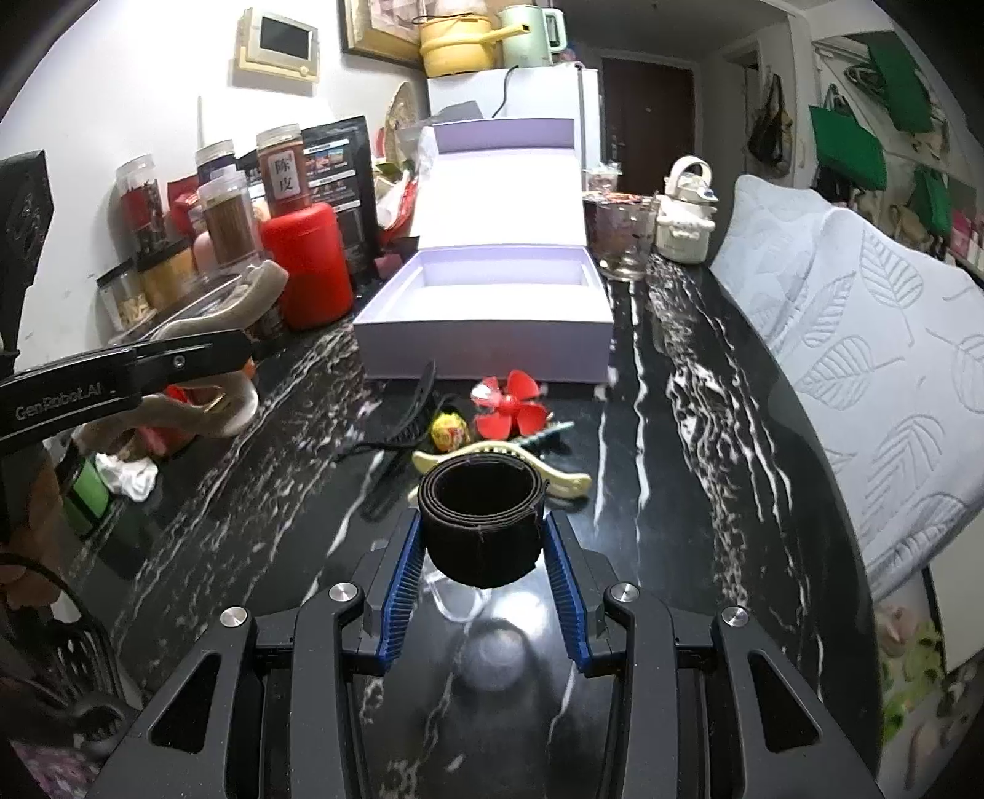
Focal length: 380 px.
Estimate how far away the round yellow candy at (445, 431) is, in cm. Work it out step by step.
Real span ≈ 2.7 cm
Edge pixels: (430, 438), (467, 423)
Span in the image = √((467 − 430)² + (438 − 423)²) = 40 px
Depth = focal length × real span / span in the image = 380 × 2.7 / 40 = 25.6 cm
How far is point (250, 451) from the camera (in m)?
0.281
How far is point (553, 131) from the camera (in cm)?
46.4
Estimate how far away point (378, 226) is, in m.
0.506
